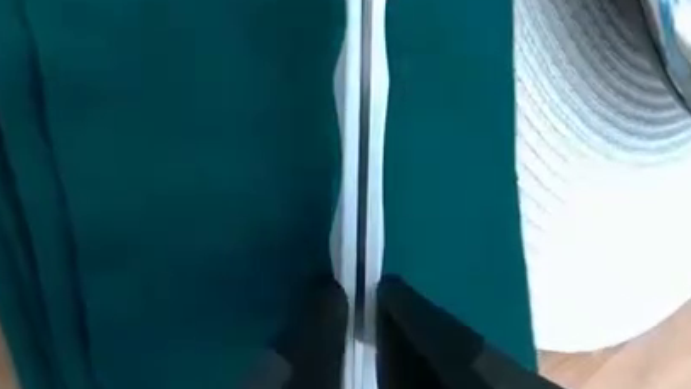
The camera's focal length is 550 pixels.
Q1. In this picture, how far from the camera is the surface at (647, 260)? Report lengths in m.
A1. 0.208 meters

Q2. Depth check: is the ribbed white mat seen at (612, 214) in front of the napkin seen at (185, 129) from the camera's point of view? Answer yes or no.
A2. no

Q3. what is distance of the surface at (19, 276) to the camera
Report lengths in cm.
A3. 8.3 centimeters

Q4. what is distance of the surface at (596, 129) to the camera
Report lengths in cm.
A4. 16.9 centimeters

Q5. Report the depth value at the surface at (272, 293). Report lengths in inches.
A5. 4.3 inches

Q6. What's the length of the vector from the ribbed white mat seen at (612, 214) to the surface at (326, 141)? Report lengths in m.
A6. 0.117 meters

